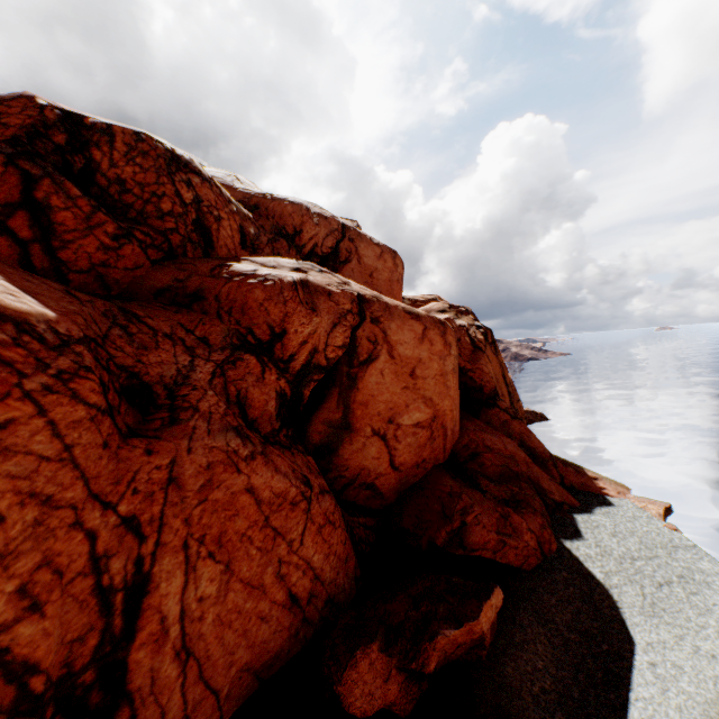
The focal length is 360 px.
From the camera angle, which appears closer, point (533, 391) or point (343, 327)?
point (343, 327)

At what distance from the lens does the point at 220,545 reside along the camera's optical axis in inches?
389

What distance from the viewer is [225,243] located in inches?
771

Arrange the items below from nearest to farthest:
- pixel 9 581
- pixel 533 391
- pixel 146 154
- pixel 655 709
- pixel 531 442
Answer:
pixel 9 581, pixel 655 709, pixel 146 154, pixel 531 442, pixel 533 391

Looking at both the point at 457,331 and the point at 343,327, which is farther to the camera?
the point at 457,331

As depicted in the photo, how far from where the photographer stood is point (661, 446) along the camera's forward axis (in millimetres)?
34438

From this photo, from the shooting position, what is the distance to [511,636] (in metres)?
11.8

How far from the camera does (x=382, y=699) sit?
877 centimetres

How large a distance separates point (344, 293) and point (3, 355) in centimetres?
1279

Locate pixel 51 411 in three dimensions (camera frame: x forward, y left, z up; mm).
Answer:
(6922, 5938, -1006)

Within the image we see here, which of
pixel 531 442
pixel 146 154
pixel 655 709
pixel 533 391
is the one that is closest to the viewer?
pixel 655 709

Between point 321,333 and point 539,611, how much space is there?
44.7 ft

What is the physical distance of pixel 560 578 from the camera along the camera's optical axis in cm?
1492

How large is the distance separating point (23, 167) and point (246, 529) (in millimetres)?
14082

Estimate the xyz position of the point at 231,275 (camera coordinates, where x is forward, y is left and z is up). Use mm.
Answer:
(15273, 5417, 3556)

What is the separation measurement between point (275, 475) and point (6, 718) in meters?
7.01

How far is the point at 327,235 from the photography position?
30094 mm

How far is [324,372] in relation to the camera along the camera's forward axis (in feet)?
52.5

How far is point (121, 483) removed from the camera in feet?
27.4

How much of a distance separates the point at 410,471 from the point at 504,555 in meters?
5.77

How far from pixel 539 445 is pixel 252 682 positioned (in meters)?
23.7

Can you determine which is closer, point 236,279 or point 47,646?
point 47,646

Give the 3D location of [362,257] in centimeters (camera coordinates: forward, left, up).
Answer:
(3300, -26, 933)
